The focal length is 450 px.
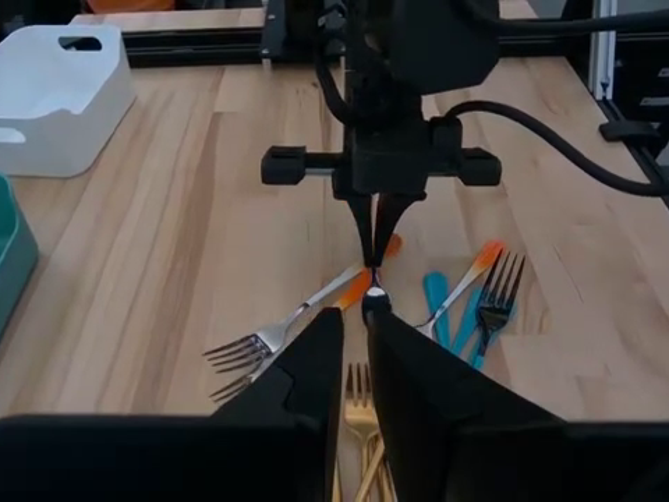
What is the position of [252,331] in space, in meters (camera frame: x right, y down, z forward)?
(-0.066, 0.064, 0.360)

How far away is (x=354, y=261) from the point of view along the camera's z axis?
40.6 cm

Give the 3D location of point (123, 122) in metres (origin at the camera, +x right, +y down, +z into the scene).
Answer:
(-0.261, -0.159, 0.548)

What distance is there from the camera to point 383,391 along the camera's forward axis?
9.0 cm

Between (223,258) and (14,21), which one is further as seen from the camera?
(14,21)

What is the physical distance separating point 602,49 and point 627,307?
0.378 metres

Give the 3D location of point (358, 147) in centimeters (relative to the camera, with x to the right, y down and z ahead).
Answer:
(1.6, -6.9, 30.3)

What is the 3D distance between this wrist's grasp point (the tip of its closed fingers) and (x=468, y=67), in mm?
200

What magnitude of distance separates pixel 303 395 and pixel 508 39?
0.696 m

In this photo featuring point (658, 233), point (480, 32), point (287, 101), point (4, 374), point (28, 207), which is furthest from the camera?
point (287, 101)

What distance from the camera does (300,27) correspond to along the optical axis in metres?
0.605

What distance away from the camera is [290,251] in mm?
413

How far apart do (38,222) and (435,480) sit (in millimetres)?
491

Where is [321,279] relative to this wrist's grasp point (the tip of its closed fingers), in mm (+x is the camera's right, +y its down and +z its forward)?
(-18, 5, 284)

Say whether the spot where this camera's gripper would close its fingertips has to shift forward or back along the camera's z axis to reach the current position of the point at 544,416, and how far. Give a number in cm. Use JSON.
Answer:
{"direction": "back", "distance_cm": 4.8}

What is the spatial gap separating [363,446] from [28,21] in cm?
298.4

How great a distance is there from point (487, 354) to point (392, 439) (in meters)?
0.285

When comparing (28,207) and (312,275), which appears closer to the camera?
(312,275)

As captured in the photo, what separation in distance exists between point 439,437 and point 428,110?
0.541 metres

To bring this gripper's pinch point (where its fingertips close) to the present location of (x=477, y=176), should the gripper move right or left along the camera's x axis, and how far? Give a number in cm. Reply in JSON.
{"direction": "right", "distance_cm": 10.0}

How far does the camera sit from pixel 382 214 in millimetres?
366

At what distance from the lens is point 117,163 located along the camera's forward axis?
1.628 feet

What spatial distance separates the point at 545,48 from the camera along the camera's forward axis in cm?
63.5

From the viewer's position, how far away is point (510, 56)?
0.638 meters

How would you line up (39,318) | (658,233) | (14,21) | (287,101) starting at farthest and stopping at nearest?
(14,21) > (287,101) > (658,233) > (39,318)

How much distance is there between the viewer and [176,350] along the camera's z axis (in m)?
0.349

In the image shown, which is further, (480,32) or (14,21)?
(14,21)
